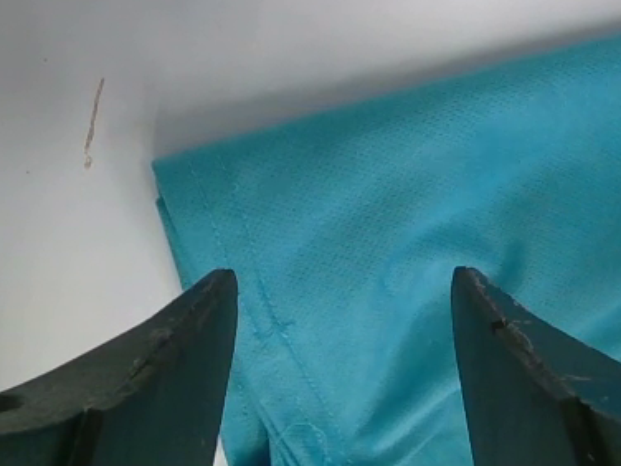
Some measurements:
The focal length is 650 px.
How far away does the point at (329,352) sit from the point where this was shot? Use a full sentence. Relative to the camera, the point at (329,352) sits at a depth of 211 millimeters.
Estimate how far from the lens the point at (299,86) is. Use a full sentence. The point at (299,86) is at a depth of 182 millimeters.
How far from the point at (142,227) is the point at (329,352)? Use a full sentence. The distance of the point at (329,352) from the point at (142,227) is about 71 millimeters.
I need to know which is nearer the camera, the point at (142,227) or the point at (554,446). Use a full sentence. Measured from the camera, the closer of the point at (142,227) and the point at (554,446) is the point at (554,446).
